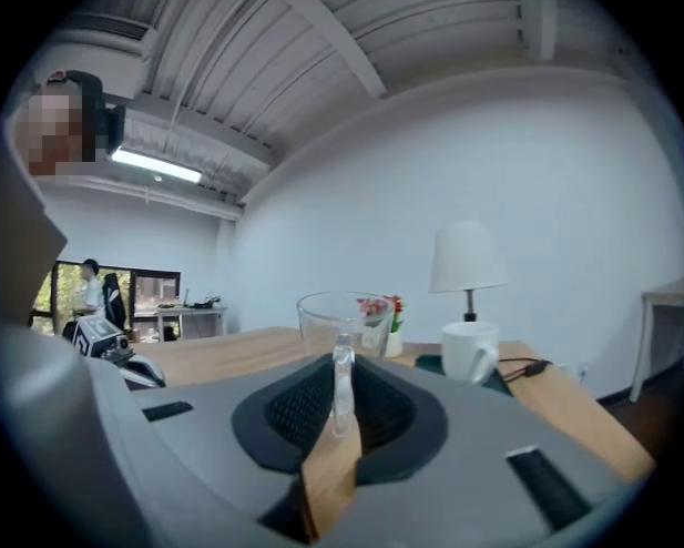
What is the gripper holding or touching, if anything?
The handle of a clear glass cup
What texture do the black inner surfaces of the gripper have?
They have a fine, mesh-like texture.
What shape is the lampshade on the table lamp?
It is a tapered cone with a flat top, narrower at the top than at the bottom.
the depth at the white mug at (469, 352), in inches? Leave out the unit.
6.4
